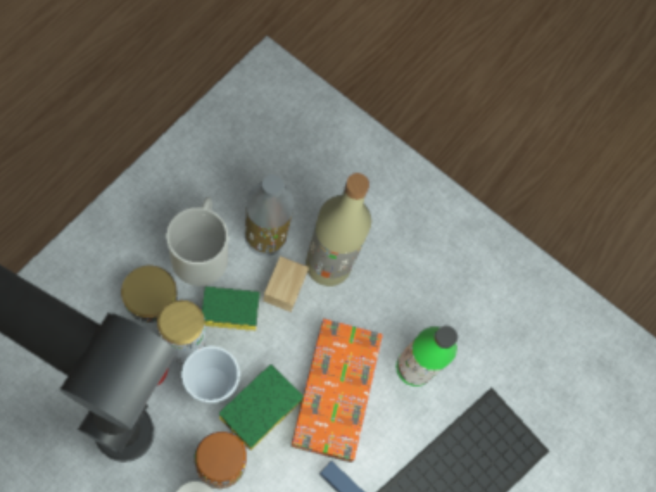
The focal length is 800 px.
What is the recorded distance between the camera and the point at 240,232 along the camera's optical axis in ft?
4.303

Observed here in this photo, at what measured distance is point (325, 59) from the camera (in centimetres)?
226.9

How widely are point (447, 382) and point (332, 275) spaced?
0.818 feet

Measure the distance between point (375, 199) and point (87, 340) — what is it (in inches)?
31.47

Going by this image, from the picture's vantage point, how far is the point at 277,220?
3.855 feet

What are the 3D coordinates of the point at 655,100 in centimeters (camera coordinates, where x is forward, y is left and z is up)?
(235.5, -93.1, 41.1)

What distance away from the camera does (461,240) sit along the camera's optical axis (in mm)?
1355

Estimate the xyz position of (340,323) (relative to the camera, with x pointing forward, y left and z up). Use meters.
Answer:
(1.238, -0.020, -0.120)

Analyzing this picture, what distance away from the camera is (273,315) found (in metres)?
1.268

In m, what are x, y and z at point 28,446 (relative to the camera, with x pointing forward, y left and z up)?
(1.148, 0.438, -0.292)

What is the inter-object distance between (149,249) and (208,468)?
384 millimetres

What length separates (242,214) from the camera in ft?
4.341

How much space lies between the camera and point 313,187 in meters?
1.357

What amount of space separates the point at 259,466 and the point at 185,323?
24.8 centimetres

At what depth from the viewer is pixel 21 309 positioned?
2.135ft

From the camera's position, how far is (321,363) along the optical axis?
121.1 centimetres
